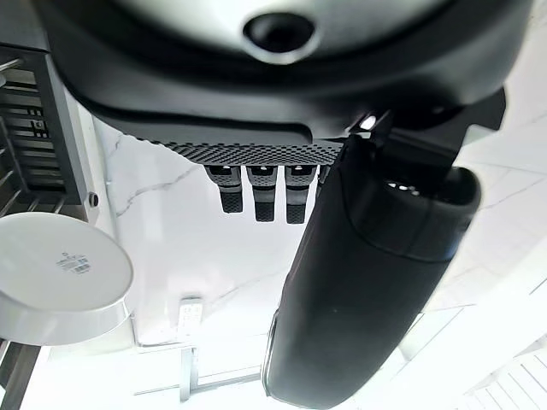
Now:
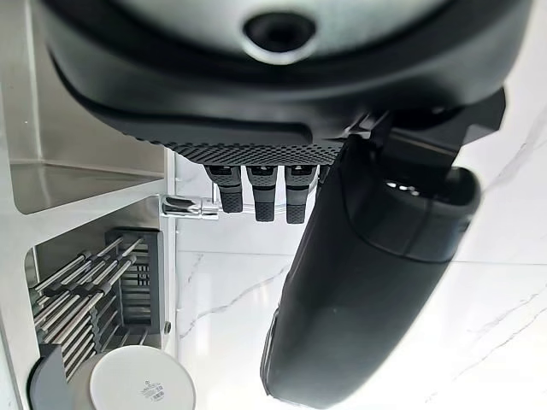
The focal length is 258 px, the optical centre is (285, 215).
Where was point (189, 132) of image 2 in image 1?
on the gripper
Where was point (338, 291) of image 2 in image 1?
on the gripper
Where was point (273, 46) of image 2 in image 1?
on the gripper
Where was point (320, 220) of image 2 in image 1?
on the gripper
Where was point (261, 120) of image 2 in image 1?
on the gripper
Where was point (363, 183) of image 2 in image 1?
on the gripper
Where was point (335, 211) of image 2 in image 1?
on the gripper
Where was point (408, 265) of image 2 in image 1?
on the gripper
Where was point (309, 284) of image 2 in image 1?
on the gripper
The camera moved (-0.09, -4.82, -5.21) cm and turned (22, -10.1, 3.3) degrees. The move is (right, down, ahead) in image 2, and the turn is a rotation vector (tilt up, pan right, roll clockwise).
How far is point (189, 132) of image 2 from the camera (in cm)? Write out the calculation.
Match in image 1: it moves with the camera, so can't triangulate
Depth ≈ 6.7 cm
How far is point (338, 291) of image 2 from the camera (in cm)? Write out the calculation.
Match in image 1: it moves with the camera, so can't triangulate
Depth ≈ 7.0 cm
